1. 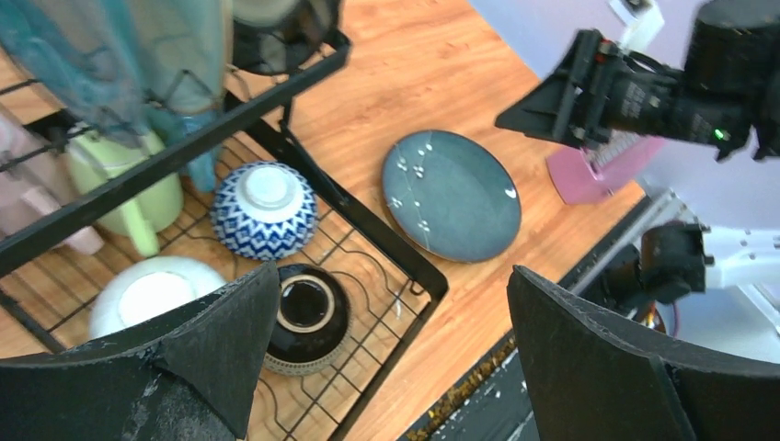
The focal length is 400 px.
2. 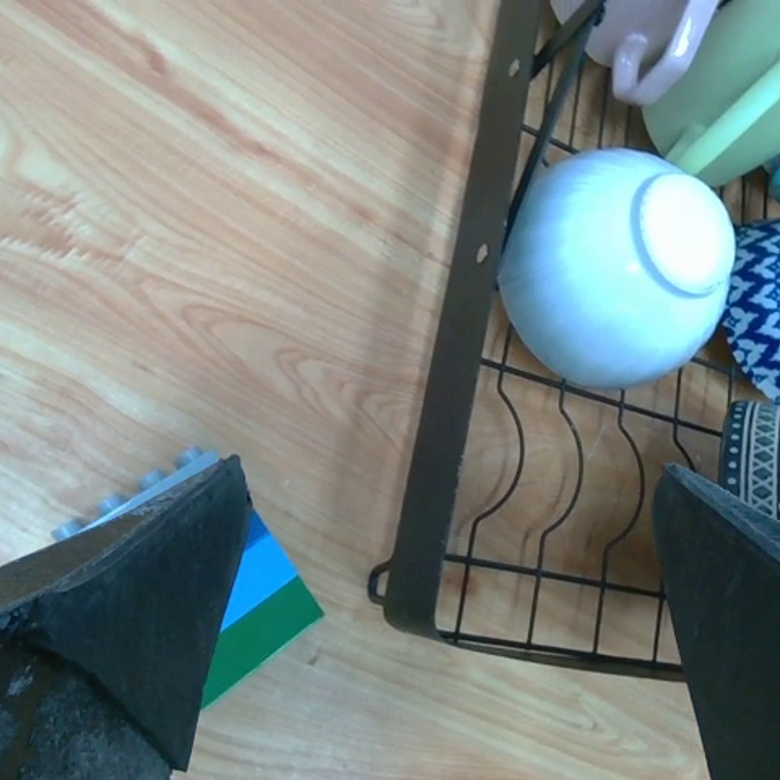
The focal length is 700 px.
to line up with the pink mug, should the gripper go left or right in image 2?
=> right
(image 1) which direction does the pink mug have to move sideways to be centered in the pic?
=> right
